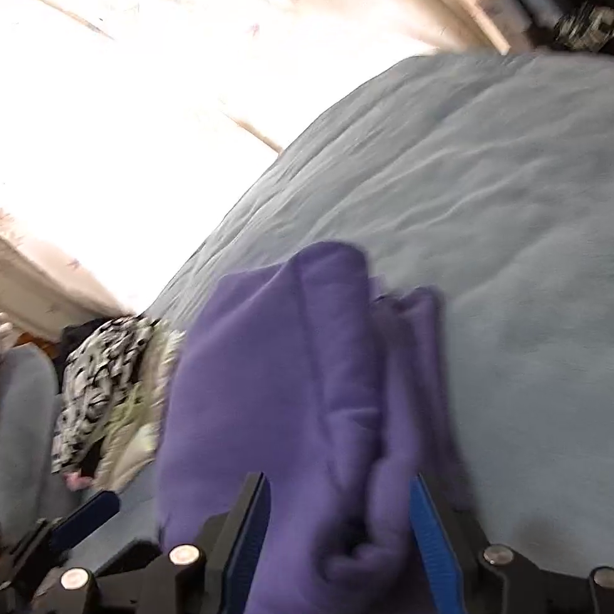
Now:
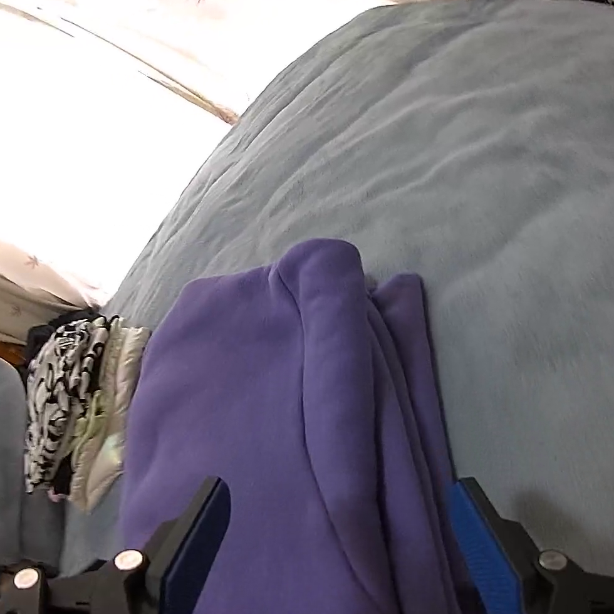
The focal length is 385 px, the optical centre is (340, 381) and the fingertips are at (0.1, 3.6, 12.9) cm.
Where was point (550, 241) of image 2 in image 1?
[537, 260]
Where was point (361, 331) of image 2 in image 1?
[366, 317]
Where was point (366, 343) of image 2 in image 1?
[369, 327]
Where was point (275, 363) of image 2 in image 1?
[294, 350]
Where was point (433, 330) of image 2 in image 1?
[444, 329]
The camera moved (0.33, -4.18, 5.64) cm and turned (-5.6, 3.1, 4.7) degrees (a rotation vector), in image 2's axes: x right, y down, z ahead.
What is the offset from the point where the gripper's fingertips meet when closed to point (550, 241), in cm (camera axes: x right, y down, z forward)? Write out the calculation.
In image 1: (537, 260)
Lens distortion: noticeable, but triangulation still works here
Without the rotation = (537, 260) rotated by (5.6, -3.1, -4.7) degrees = (506, 206)
Shift in x = 506 − 550 = -44 px
Pixels from centre = 506 − 340 = 166 px
Depth = (focal length × move right − pixels from centre × move ahead) ÷ shift = (385 × 0.33 − 166 × 5.64) ÷ (-44) = (127.05 − 936.24) ÷ (-44) = -809.19 ÷ (-44) = 18.4 cm
Right of the camera ≈ 11.9 cm
Down from the camera ≈ -7.9 cm
From the fingertips = (right, down, depth) − fingertips = (11.9, -7.9, 18.4) − (0.1, 3.6, 12.9) = (11.8, -11.5, 5.5) cm
Between the fingers? no
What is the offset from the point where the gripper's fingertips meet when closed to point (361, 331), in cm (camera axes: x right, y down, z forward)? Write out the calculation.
In image 1: (366, 317)
Lens distortion: small
Without the rotation = (366, 317) rotated by (5.6, -3.1, -4.7) degrees = (338, 277)
Shift in y = 277 − 331 = -54 px
Pixels from centre = 277 − 381 = -104 px
Depth = (focal length × move down − pixels from centre × move ahead) ÷ shift = (385 × (-4.18) − (-104) × 5.64) ÷ (-54) = (-1609.3 − (-586.56)) ÷ (-54) = -1022.74 ÷ (-54) = 18.9 cm
Right of the camera = (x − centre x) × depth ÷ focal length = (361 − 340) × 18.9 ÷ 385 = 1.0 cm
Down from the camera = (y − centre y) × depth ÷ focal length = (331 − 381) × 18.9 ÷ 385 = -2.5 cm
From the fingertips = (right, down, depth) − fingertips = (1.0, -2.5, 18.9) − (0.1, 3.6, 12.9) = (0.9, -6.1, 6.0) cm
Between the fingers? no
